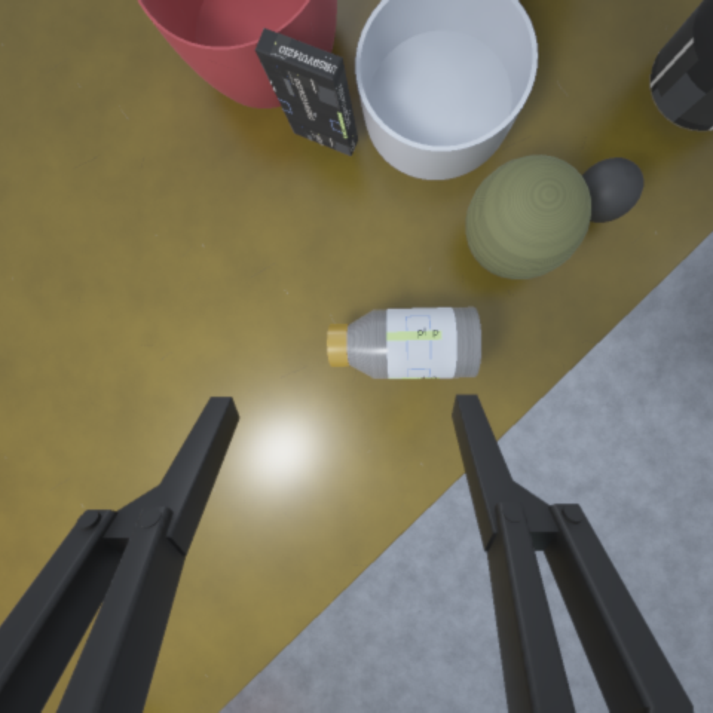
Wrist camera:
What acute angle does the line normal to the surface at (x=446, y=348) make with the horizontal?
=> 80 deg
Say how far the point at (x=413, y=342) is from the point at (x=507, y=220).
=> 8.7 cm
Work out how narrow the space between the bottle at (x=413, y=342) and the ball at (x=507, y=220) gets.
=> 2.5 cm
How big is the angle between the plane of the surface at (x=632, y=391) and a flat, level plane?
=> 0 deg
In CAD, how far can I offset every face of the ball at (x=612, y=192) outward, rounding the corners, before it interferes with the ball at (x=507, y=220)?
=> 1.1 cm
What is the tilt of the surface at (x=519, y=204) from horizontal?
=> 24 deg
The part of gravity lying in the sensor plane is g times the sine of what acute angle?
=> 7 deg
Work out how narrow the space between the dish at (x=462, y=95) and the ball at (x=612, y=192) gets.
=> 5.9 cm
